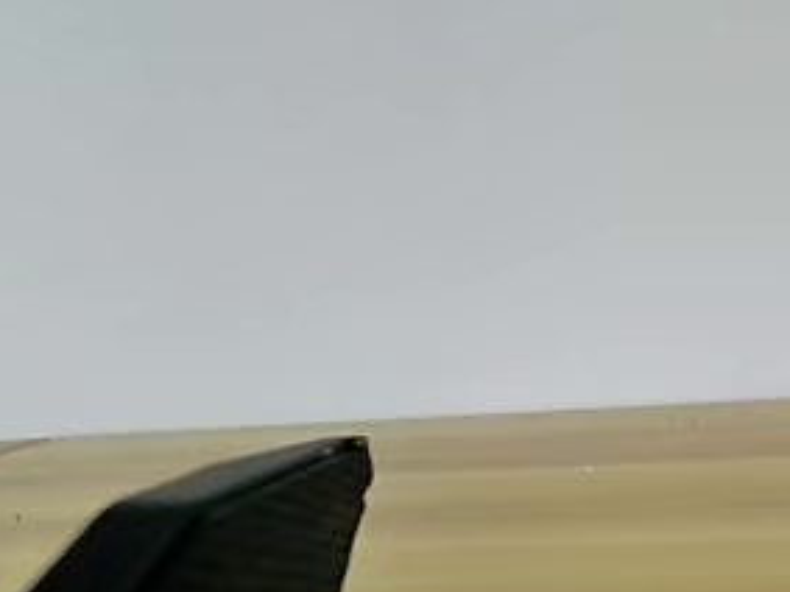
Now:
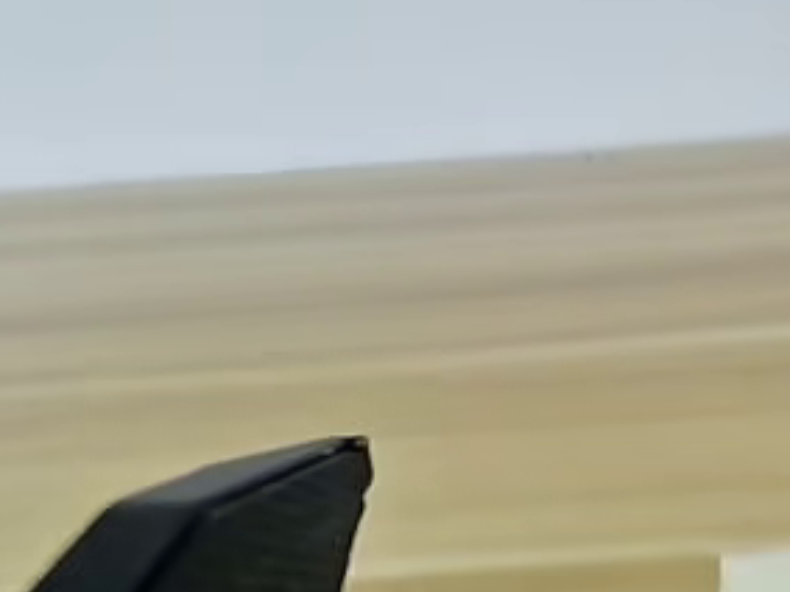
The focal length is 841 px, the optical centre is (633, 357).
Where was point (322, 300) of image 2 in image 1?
out of view
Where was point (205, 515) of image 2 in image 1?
on the gripper
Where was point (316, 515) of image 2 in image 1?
on the gripper
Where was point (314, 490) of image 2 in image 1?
on the gripper
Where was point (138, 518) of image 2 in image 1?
on the gripper
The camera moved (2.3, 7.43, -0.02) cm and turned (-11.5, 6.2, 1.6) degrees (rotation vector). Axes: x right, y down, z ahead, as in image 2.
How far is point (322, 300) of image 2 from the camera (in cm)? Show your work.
In image 1: out of view, so can't triangulate
Depth ≈ 35.2 cm
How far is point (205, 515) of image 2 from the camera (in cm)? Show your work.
In image 1: it moves with the camera, so can't triangulate
Depth ≈ 6.7 cm
